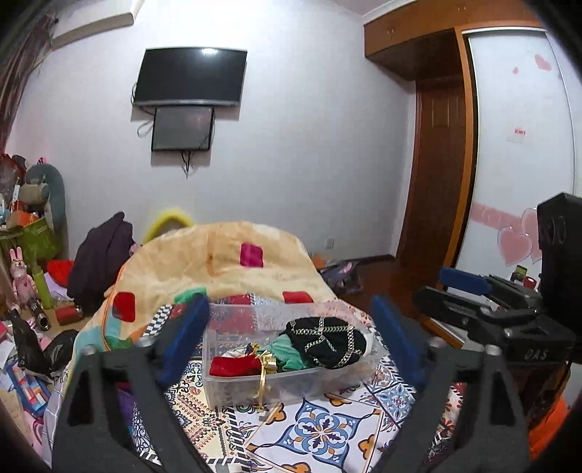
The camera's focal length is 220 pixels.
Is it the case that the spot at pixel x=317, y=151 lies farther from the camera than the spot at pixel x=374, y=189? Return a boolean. false
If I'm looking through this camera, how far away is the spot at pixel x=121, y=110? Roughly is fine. 1.0m
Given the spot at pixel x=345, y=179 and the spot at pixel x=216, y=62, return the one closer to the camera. the spot at pixel x=216, y=62
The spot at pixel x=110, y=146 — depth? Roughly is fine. 1.0m
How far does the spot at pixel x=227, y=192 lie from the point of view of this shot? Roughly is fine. 1.5m
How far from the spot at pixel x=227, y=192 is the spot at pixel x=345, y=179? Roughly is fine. 1.0m
